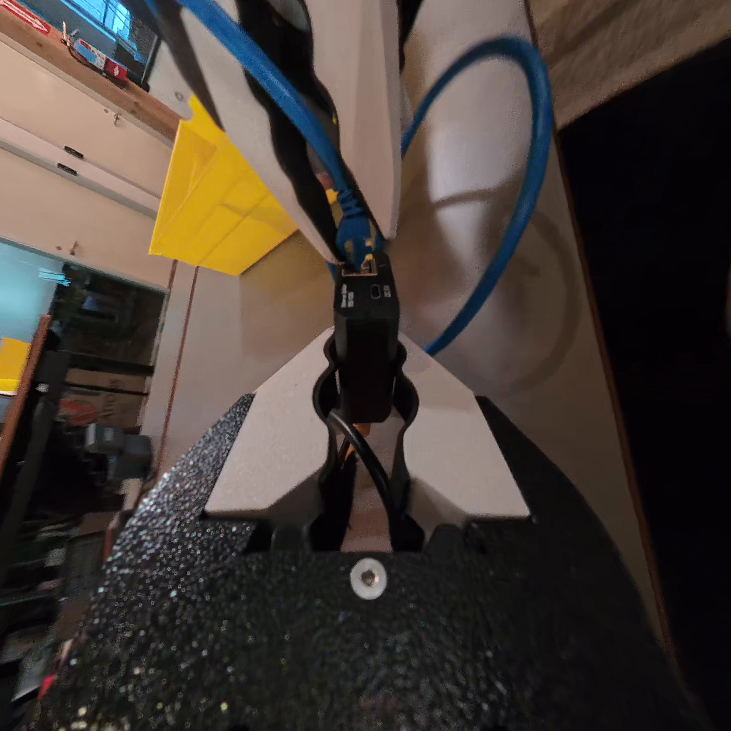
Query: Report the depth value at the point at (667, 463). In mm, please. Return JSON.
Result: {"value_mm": 107}
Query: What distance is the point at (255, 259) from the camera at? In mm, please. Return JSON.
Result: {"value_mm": 389}
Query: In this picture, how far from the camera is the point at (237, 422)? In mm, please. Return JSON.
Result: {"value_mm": 84}
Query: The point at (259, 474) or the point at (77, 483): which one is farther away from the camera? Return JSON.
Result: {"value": "point at (77, 483)"}
